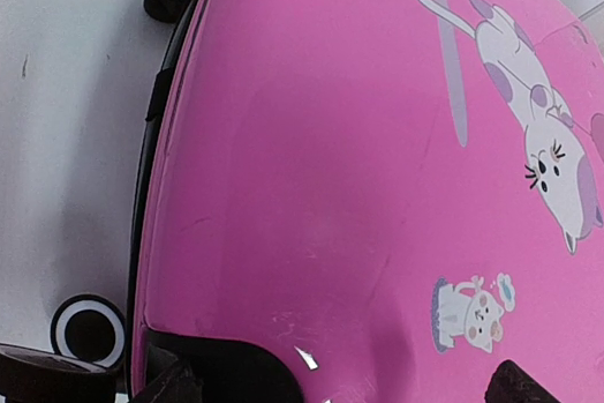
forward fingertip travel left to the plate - Plate not visible
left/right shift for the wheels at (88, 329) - 18.1 centimeters to the left
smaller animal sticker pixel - (472, 313)
